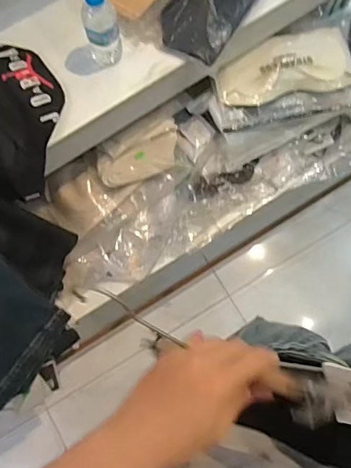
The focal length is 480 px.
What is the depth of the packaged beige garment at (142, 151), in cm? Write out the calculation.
Opposite edges: (98, 175), (177, 140)
Physical size ≈ 19.5 cm
Apparent size = √((177 - 98)² + (175 - 140)²) = 86 px
Distance = focal length × physical size / apparent size = 480 × 19.5 / 86 = 108.8 cm
